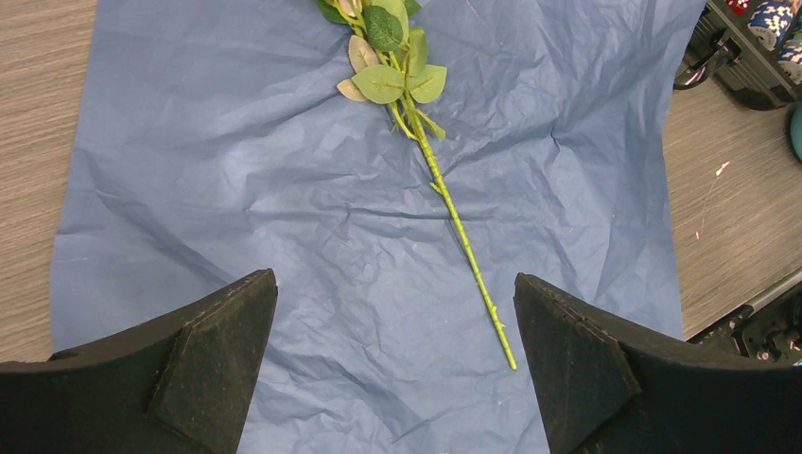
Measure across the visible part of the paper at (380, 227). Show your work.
Physical size ~ 54.6 cm
Endpoints: (59, 227), (671, 227)
Apparent size = 671 - 59 = 612 px
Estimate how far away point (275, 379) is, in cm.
31.0
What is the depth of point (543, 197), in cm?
39.6
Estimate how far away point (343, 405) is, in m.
0.325
